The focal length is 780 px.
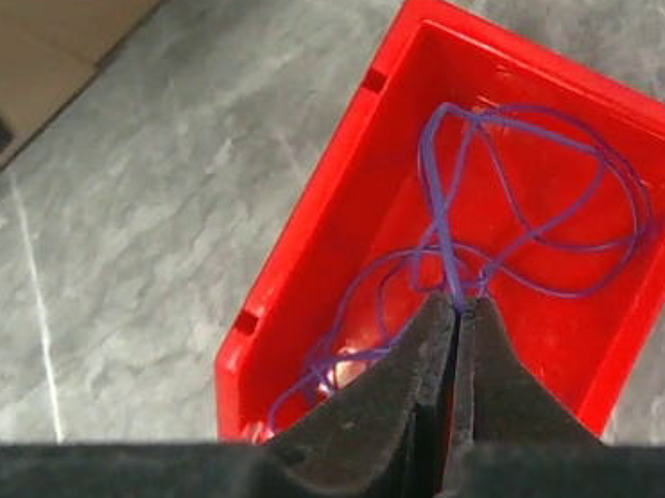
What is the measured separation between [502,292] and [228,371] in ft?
0.379

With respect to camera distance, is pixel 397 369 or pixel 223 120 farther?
pixel 223 120

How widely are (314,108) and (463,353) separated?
24.9cm

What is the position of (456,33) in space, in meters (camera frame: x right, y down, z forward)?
(0.040, -0.071, 0.250)

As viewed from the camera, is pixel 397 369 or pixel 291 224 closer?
pixel 397 369

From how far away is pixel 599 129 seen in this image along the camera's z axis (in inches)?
10.64

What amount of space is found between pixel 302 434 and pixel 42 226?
314mm

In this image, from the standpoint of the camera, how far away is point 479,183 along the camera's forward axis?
31.9cm

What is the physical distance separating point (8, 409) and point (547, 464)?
0.372 meters

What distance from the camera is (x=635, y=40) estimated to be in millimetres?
310

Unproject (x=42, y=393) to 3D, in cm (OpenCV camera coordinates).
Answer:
(-12.1, 6.1, 36.6)

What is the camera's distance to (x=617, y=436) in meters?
0.302

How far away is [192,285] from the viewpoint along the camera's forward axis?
35.2cm

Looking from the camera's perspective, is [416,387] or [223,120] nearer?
[416,387]

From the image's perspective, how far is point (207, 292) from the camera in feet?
1.151

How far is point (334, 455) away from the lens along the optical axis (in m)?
0.076

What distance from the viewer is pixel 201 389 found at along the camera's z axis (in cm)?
34.8

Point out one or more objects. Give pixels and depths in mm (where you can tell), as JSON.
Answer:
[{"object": "purple cable", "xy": [441, 208]}, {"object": "red bin", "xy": [504, 65], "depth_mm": 252}]
